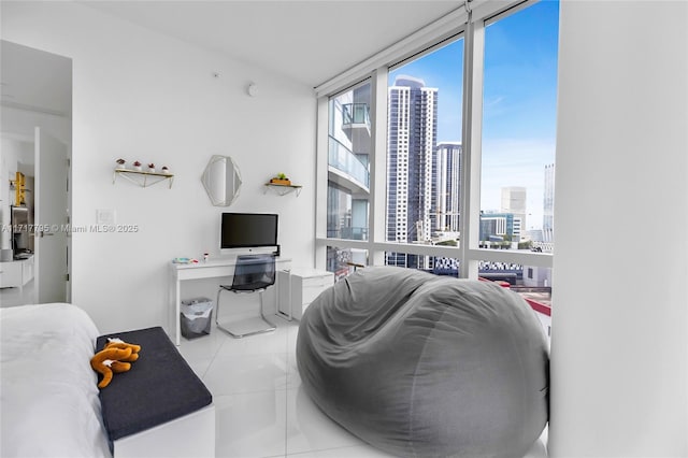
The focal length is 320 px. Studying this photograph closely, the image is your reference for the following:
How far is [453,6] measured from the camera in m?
2.81

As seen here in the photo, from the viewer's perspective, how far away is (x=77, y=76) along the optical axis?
2.75 metres

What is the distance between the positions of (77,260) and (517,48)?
13.7 ft

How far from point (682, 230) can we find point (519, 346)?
2.56 feet

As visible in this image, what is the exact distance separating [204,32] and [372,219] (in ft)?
8.45

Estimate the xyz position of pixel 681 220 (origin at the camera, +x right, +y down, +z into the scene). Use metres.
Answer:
(1.14, -0.03, 1.09)

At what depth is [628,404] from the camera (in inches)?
46.1

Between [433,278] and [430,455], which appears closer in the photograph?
[430,455]

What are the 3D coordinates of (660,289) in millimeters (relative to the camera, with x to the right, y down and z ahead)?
(1090, 209, 1110)

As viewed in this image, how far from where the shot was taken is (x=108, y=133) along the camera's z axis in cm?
293

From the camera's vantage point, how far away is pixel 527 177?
2.70 m

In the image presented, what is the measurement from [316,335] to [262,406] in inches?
20.9

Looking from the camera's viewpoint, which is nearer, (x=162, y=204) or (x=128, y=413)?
(x=128, y=413)

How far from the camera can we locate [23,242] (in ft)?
9.89

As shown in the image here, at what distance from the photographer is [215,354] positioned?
2.80 meters

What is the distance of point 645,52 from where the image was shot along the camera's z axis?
113cm

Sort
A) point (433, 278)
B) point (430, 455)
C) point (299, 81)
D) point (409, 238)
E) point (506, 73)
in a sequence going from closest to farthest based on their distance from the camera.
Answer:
point (430, 455) < point (433, 278) < point (506, 73) < point (409, 238) < point (299, 81)

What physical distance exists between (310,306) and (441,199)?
1766 millimetres

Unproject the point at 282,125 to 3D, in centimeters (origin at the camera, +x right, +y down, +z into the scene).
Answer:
(-79, -133, 412)

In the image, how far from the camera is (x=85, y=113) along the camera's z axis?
280 cm

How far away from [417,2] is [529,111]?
4.32ft

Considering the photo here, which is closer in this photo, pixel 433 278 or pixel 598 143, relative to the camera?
pixel 598 143

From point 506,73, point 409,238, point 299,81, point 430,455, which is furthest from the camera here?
point 299,81
